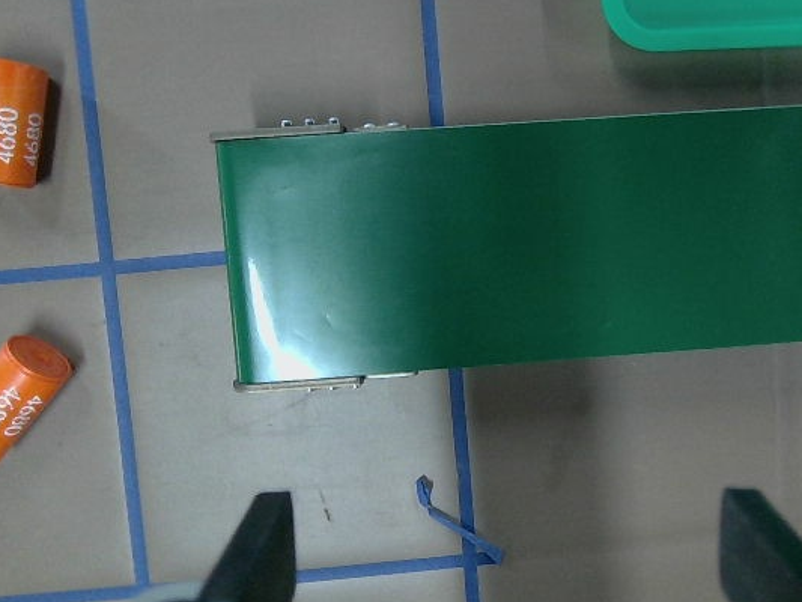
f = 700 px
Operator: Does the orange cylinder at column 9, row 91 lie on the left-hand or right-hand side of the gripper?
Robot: Pretty sure it's left.
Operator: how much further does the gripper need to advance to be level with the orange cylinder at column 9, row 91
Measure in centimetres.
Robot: 29.6 centimeters.
